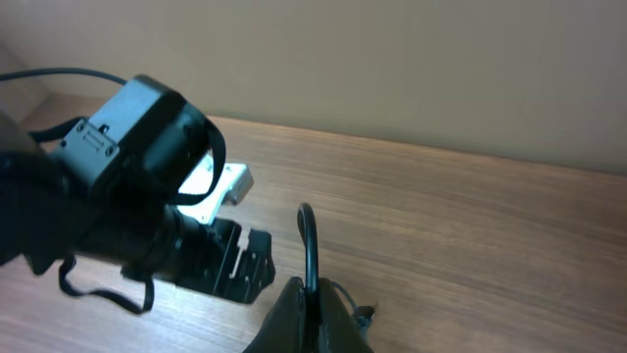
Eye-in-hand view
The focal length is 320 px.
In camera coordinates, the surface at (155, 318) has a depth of 45.4 centimetres.
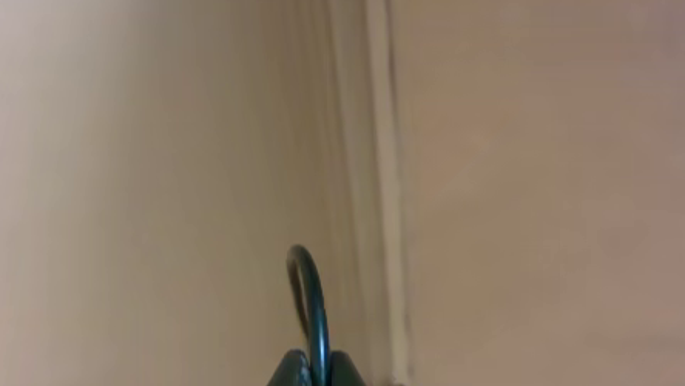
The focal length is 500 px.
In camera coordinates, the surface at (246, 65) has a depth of 37.5 centimetres.
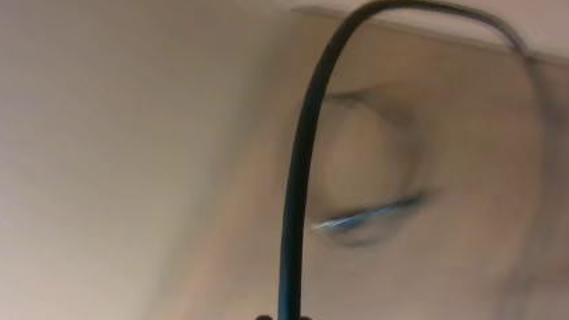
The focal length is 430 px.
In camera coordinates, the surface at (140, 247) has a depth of 57.4 centimetres.
